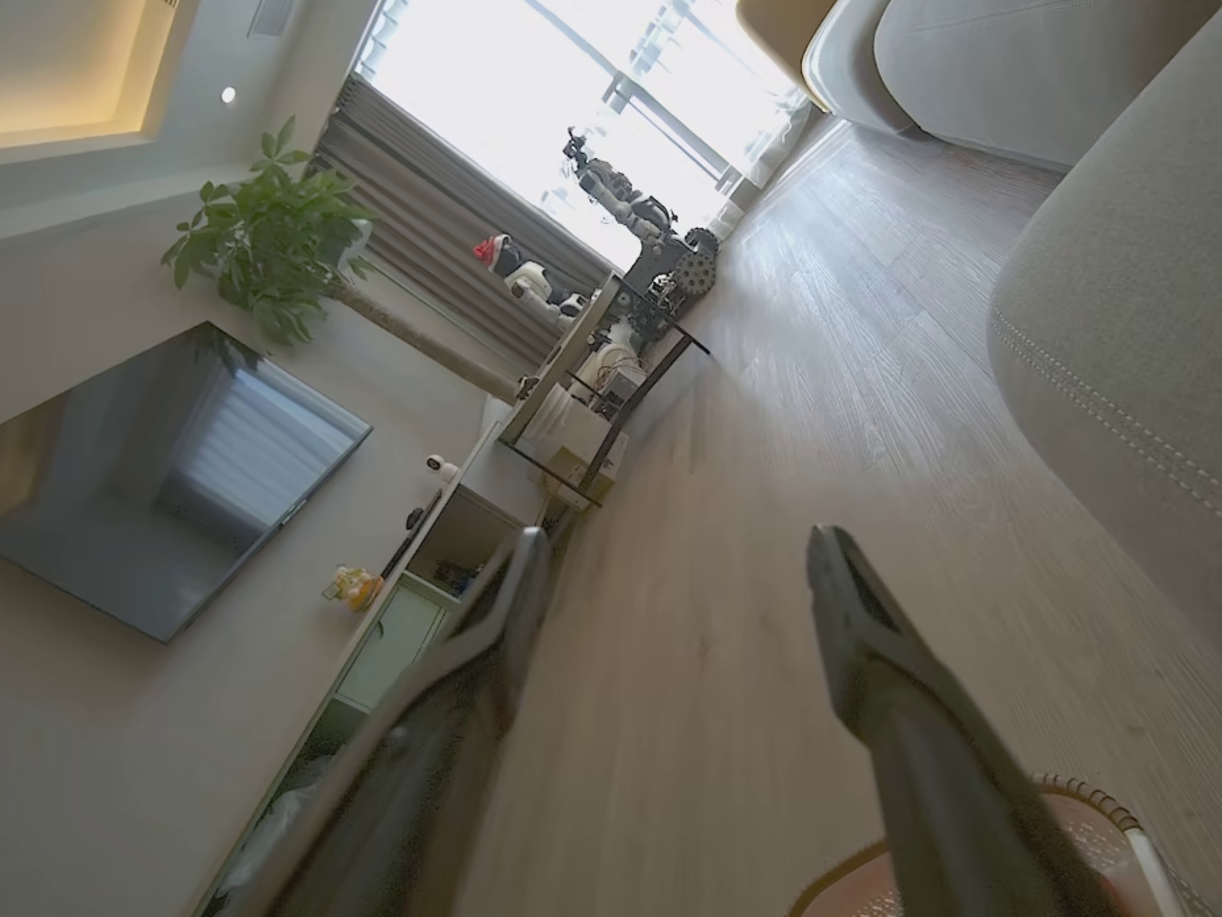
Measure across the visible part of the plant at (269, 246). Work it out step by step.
Actual size ≈ 90.6 cm
Edges: (224, 298), (337, 170)
Size in pixels = √((337 - 224)² + (298 - 170)²) = 171 px
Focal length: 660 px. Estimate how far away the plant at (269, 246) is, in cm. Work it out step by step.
Distance = focal length × actual size / size in pixels = 660 × 90.6 / 171 = 349.7 cm
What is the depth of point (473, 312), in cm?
412.5
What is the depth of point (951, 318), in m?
1.154
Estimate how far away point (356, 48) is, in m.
3.668
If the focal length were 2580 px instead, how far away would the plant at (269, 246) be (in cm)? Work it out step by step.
Distance = focal length × actual size / size in pixels = 2580 × 90.6 / 171 = 1366.9 cm
